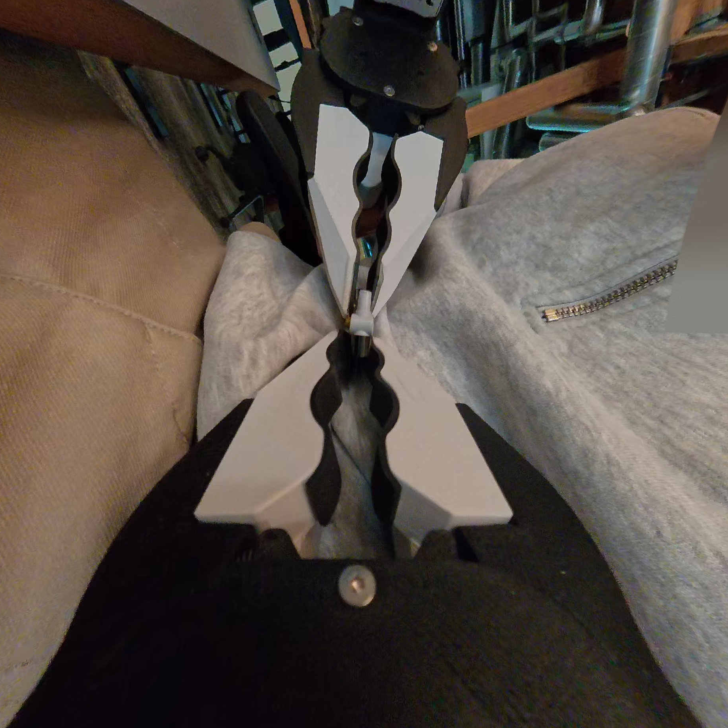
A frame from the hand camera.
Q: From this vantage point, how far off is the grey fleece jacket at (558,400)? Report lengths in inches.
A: 4.6 inches
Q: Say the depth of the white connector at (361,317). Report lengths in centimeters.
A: 13.4 centimeters
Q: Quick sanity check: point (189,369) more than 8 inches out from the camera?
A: no
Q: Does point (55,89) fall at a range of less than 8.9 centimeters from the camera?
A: no
